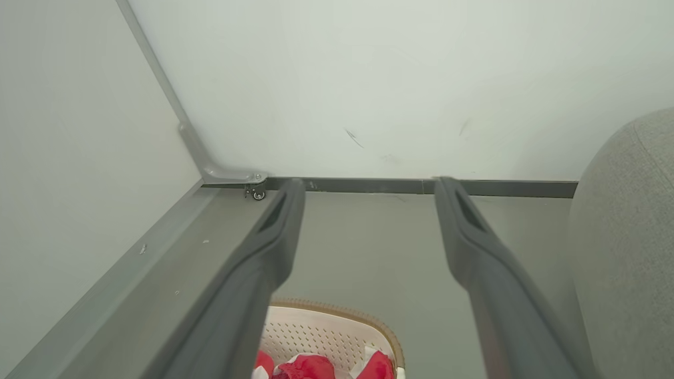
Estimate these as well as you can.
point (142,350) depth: 0.68 meters.
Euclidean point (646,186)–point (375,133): 0.54 meters.
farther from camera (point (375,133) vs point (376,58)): Point (375,133).
